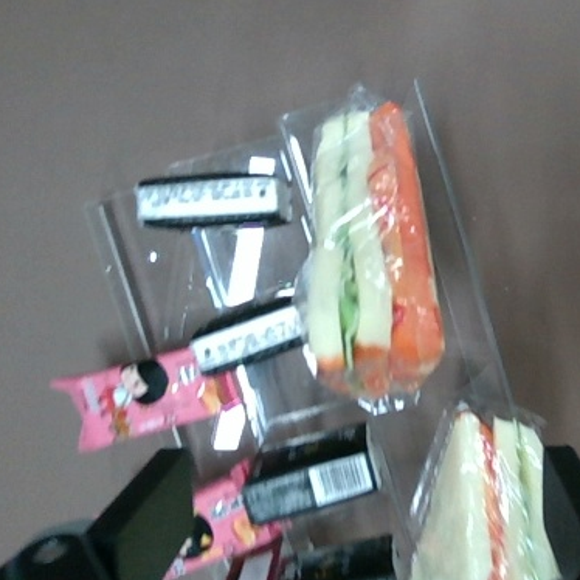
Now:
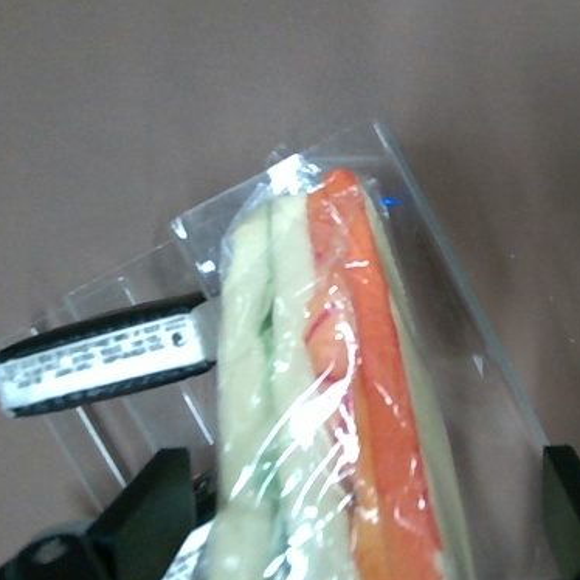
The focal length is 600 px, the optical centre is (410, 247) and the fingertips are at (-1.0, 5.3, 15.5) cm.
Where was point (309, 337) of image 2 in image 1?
[369, 179]
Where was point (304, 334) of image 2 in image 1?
[366, 178]
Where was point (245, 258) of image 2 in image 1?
[330, 139]
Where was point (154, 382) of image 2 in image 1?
[240, 219]
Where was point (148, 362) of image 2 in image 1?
[240, 204]
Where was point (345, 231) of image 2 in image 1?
[393, 135]
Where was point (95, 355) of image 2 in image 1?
[207, 194]
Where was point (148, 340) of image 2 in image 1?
[243, 190]
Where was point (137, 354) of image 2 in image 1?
[234, 198]
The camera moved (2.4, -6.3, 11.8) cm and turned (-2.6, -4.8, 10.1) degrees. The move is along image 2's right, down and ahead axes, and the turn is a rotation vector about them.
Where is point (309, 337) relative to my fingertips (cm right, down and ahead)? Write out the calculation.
Match in image 1: (369, 179)
Lens distortion: small
Without the rotation = (369, 179) rotated by (2.6, 4.8, -10.1) degrees = (405, 156)
Disparity in y = 156 - 337 = -181 px
Pixels from centre = 156 - 247 = -91 px
Depth = (focal length · move down - pixels from centre · move ahead) / disparity = (600 · (-6.3) - (-91) · 11.8) / (-181) = (-3780 - (-1073.8)) / (-181) = -2706.2 / (-181) = 15.0 cm
Right of the camera = (x - centre x) · depth / focal length = (309 - 410) · 15.0 / 600 = -2.5 cm
Down from the camera = (y - centre y) · depth / focal length = (337 - 247) · 15.0 / 600 = 2.2 cm
Offset = (right, down, depth) - fingertips = (-2.5, 2.2, 15.0) - (-1.0, 5.3, 15.5) = (-1.5, -3.1, -0.5) cm
Would the fingertips close on that exact spot? no
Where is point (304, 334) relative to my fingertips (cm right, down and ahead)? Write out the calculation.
Match in image 1: (366, 178)
Lens distortion: small
Without the rotation = (366, 178) rotated by (2.6, 4.8, -10.1) degrees = (402, 155)
Disparity in y = 155 - 334 = -179 px
Pixels from centre = 155 - 247 = -92 px
Depth = (focal length · move down - pixels from centre · move ahead) / disparity = (600 · (-6.3) - (-92) · 11.8) / (-179) = (-3780 - (-1085.6)) / (-179) = -2694.4 / (-179) = 15.1 cm
Right of the camera = (x - centre x) · depth / focal length = (304 - 410) · 15.1 / 600 = -2.7 cm
Down from the camera = (y - centre y) · depth / focal length = (334 - 247) · 15.1 / 600 = 2.2 cm
Offset = (right, down, depth) - fingertips = (-2.7, 2.2, 15.1) - (-1.0, 5.3, 15.5) = (-1.7, -3.1, -0.4) cm
Would the fingertips close on that exact spot? no
